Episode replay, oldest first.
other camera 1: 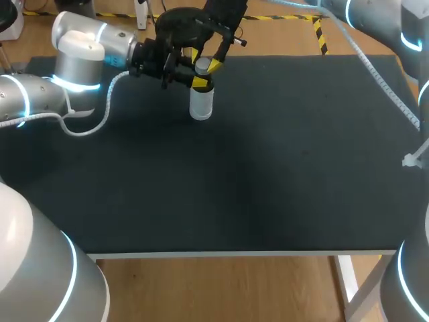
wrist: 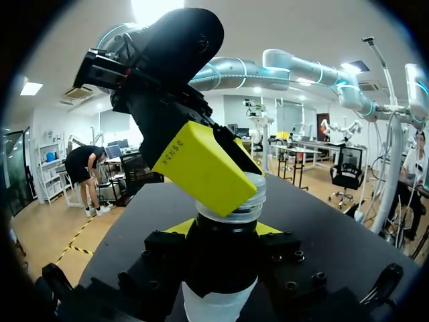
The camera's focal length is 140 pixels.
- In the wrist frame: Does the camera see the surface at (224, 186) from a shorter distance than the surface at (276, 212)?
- yes
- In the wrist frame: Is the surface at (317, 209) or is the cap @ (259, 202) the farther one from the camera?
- My answer is the surface at (317, 209).
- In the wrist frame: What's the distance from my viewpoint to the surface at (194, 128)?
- 6.1 cm or so.
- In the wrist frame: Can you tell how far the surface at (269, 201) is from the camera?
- Around 43.7 cm.
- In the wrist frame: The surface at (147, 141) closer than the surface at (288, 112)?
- yes
